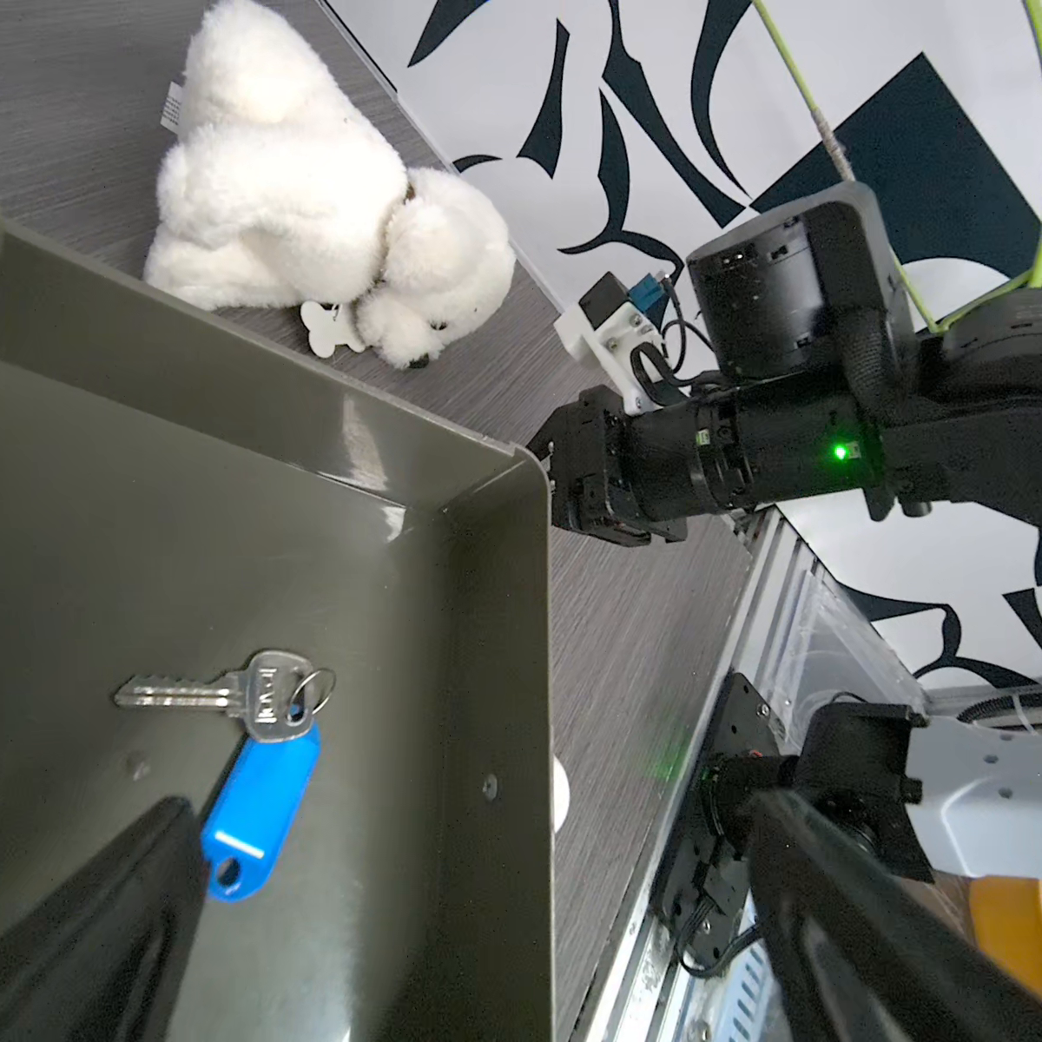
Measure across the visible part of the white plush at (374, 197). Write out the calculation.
Real size ≈ 20.0 cm
Edge pixels: (181, 140), (506, 237)
Apparent size = √((506 − 181)² + (237 − 140)²) = 339 px
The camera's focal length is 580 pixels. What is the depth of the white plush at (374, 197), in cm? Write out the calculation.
Depth = focal length × real size ÷ apparent size = 580 × 20.0 ÷ 339 = 34.2 cm
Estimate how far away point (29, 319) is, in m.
0.147
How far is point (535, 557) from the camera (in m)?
0.197
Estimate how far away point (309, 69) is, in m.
0.330
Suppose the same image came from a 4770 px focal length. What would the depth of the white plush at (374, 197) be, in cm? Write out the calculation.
Depth = focal length × real size ÷ apparent size = 4770 × 20.0 ÷ 339 = 281.4 cm
